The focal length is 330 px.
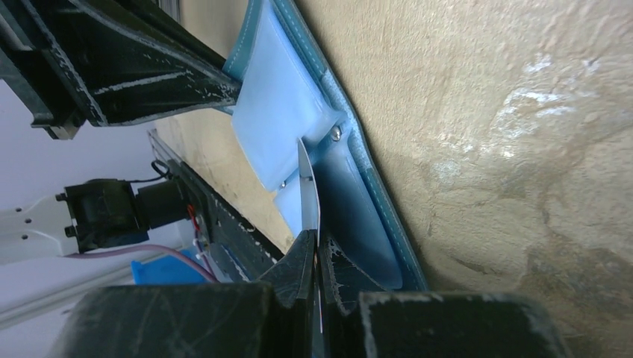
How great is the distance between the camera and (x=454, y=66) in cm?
9.0

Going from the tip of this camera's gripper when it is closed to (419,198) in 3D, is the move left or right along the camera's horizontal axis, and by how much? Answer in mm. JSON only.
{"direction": "right", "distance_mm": 37}

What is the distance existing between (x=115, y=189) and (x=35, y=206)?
0.080 meters

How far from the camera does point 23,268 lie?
62.3 centimetres

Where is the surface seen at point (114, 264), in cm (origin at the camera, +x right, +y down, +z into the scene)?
(-47.0, 18.2, 72.5)

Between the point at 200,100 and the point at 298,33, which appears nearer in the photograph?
the point at 298,33

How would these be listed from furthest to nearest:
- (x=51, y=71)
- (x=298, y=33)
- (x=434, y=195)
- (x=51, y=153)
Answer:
(x=51, y=153)
(x=51, y=71)
(x=298, y=33)
(x=434, y=195)

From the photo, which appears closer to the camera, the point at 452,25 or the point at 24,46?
the point at 452,25

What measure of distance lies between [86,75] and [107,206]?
11.52 inches

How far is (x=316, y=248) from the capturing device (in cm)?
11.8

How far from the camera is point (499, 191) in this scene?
0.296 feet

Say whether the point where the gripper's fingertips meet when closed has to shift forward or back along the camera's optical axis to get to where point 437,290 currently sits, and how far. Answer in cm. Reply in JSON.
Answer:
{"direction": "back", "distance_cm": 2.6}

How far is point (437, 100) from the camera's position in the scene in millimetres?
98

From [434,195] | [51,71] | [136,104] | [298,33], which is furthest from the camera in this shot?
[136,104]

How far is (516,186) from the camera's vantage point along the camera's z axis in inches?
3.36

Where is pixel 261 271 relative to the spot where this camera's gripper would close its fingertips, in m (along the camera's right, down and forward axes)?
(-0.055, 0.055, 0.151)

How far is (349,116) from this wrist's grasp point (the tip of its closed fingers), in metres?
0.058

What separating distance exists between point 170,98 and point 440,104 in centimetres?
15.7

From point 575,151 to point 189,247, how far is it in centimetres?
73.0

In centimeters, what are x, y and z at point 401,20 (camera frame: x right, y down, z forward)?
(2.4, -5.1, 10.0)

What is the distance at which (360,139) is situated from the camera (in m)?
0.126

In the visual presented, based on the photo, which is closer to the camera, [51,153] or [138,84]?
[138,84]

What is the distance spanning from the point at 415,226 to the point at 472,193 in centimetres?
2.9

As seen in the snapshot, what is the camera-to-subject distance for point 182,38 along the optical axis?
0.178 m

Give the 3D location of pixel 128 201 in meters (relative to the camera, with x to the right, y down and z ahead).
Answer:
(-0.256, 0.023, 0.423)

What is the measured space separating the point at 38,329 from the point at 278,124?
840 millimetres

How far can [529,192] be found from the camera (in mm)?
83
